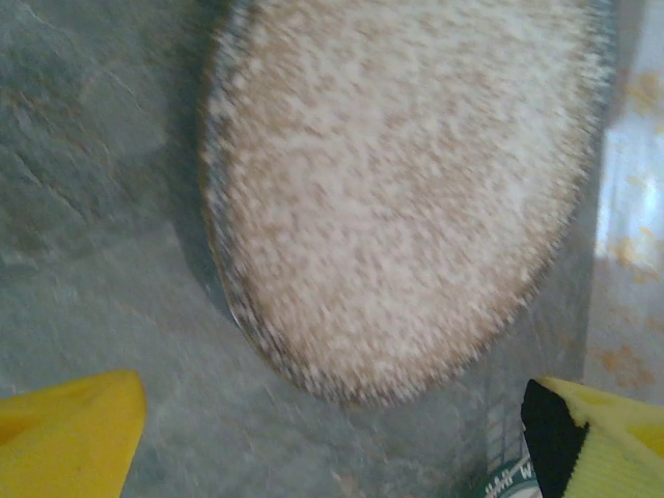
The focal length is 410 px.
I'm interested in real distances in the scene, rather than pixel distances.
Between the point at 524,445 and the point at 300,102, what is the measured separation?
399 millimetres

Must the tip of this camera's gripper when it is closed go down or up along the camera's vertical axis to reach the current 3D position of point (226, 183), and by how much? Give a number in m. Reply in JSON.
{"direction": "up", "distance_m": 0.058}

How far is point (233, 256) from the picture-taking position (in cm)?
14.7

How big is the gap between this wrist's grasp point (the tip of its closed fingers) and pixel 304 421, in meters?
0.147

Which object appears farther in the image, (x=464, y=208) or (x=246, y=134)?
(x=464, y=208)

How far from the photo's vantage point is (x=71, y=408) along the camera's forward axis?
0.255 ft

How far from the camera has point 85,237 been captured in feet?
0.454

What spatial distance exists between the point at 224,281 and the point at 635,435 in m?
0.121

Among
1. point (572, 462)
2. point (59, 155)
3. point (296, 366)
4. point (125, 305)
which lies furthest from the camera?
point (296, 366)

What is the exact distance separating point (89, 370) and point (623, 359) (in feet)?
1.594

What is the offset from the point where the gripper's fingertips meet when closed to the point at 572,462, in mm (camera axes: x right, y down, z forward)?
(44, 5, -19)

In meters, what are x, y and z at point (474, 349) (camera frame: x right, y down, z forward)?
(0.096, 0.065, 0.265)

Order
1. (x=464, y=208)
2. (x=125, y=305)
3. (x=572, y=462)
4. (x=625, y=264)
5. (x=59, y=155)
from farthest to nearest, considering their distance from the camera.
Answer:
(x=625, y=264) > (x=464, y=208) > (x=125, y=305) > (x=59, y=155) > (x=572, y=462)

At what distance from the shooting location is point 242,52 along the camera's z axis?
5.23 inches

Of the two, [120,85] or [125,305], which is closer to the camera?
[120,85]

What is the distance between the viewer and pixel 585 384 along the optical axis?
47.6 centimetres

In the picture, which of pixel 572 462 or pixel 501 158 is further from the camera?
pixel 501 158

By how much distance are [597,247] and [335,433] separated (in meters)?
0.305

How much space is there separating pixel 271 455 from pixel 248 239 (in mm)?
133

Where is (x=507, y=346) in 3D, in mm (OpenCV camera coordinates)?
(150, 80, 337)

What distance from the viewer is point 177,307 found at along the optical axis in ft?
0.540

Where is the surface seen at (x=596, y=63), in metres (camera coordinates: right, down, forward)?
(0.171, -0.118, 0.256)

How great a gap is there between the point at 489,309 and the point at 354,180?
0.144m

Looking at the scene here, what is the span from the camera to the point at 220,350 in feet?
0.597

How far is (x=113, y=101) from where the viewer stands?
13.1 centimetres

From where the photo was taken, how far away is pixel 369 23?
164 mm

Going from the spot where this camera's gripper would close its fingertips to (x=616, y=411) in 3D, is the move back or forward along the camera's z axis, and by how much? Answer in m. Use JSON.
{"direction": "back", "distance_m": 0.021}
